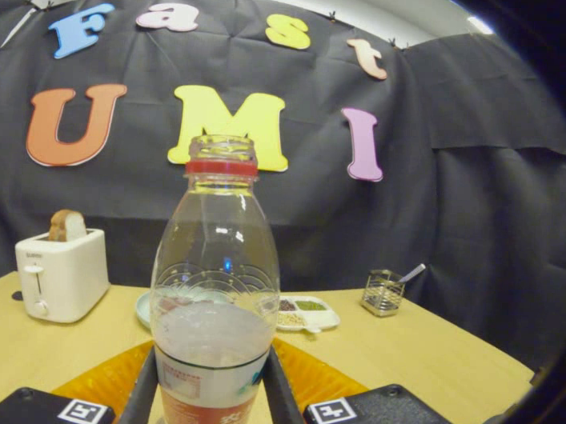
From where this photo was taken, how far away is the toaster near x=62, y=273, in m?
0.264 m.

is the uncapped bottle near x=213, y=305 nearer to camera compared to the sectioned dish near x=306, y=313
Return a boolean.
True

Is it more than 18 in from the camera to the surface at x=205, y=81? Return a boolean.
True

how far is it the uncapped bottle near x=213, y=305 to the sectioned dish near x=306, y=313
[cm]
40.6 cm.

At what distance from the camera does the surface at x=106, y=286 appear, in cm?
42.4 cm.

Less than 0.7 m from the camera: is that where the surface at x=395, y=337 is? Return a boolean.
True

